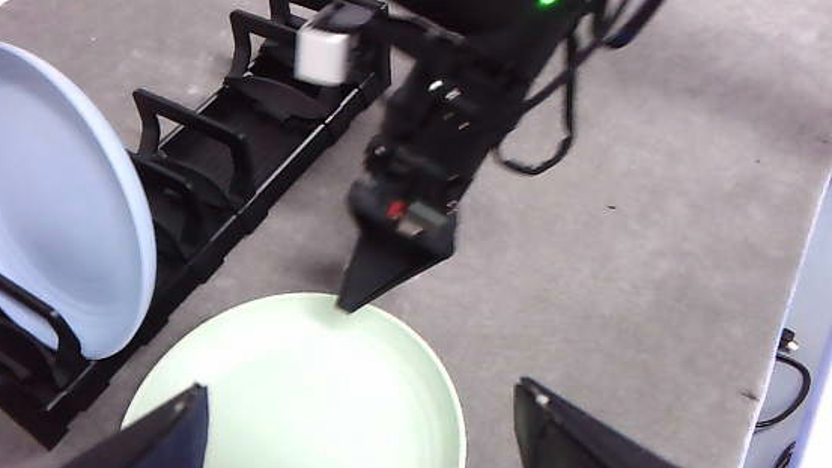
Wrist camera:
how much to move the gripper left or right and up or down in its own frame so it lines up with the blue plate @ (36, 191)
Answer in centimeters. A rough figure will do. 21 to the left and 4 down
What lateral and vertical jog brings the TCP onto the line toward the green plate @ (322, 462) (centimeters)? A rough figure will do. 2 to the left and 18 down
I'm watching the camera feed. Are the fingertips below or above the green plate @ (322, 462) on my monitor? Above.
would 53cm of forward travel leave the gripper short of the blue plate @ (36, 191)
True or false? False.
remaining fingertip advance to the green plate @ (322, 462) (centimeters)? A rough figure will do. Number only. 22
